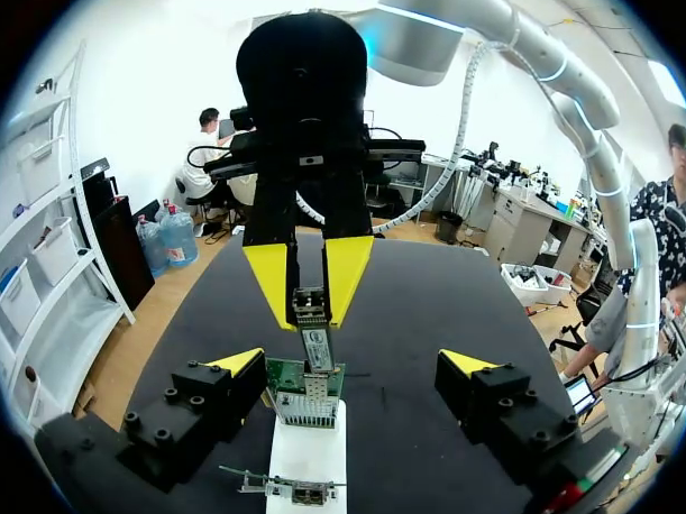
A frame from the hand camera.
- In the actual world, the surface at (514,240) is how far from the green board at (299,387)?
- 1.94 m.
- In the actual world, the optical module at (313,332) is how far from the surface at (481,186)?
- 2.47 m.
- In the actual world, the surface at (185,207) is how far from the surface at (162,256)?
- 0.84 m.
- In the actual world, the surface at (404,255) is how far from the surface at (366,434)?
- 0.40 m.
- So is the green board at (299,387) further from the camera than 0.3 m, would you say? (Y/N)
- N.
- How much depth separates the optical module at (313,332) from the surface at (185,207)?
- 1.98 m.
